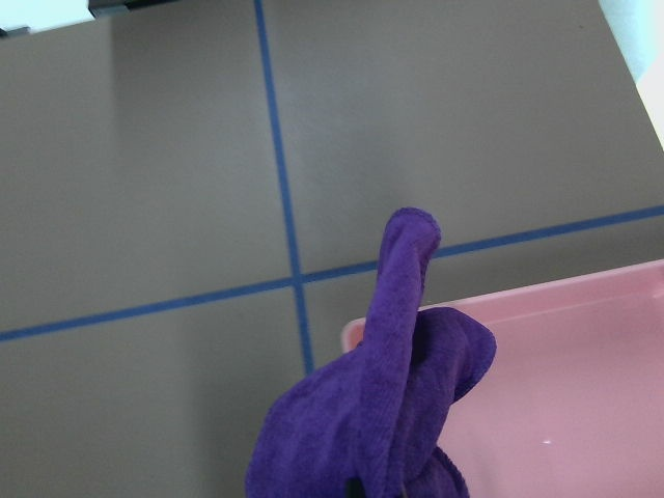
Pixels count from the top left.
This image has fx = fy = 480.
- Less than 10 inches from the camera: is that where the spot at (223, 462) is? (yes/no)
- no
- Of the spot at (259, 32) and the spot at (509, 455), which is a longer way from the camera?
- the spot at (259, 32)
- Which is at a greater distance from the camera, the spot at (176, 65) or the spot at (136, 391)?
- the spot at (176, 65)
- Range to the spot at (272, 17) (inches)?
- about 23.4 inches
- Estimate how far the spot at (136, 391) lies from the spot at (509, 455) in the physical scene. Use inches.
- about 14.0 inches
